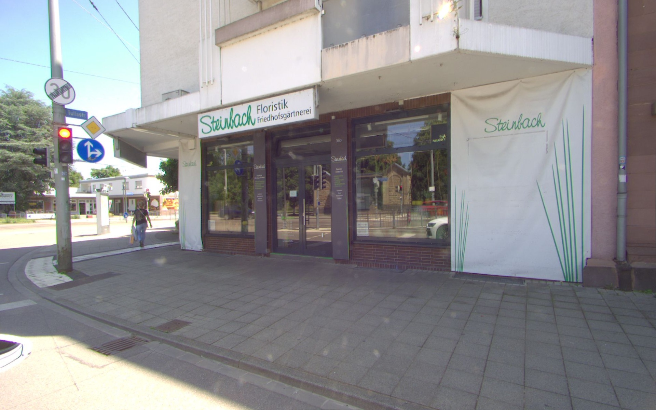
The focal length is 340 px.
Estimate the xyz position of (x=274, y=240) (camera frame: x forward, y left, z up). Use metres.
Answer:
(8.56, 1.38, -0.70)

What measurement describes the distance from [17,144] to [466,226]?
60.4 m

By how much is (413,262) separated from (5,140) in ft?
204

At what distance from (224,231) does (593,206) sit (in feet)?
27.3

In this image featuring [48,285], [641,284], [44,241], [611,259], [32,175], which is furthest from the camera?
[32,175]

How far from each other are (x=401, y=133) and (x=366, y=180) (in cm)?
143

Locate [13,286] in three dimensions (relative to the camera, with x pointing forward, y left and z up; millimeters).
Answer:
(6905, 6491, -1494)

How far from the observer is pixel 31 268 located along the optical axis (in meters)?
8.68

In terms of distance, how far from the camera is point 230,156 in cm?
1085

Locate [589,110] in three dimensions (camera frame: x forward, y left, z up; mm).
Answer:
(5198, -4047, 1507)

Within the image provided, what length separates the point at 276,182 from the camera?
28.1 feet

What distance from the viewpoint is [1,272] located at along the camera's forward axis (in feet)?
27.1

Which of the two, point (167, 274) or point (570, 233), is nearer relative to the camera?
point (570, 233)

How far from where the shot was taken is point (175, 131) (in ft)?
30.3

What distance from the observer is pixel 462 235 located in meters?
6.21

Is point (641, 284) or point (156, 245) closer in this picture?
point (641, 284)

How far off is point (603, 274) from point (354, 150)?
481 cm

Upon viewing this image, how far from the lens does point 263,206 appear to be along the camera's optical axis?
8.49 m

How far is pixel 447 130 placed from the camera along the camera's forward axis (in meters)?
6.35

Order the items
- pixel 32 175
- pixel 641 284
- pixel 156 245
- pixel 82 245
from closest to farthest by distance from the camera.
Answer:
pixel 641 284, pixel 156 245, pixel 82 245, pixel 32 175

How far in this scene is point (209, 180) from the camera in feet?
32.9

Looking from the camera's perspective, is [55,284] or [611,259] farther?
[55,284]

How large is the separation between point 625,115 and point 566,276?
2.45m
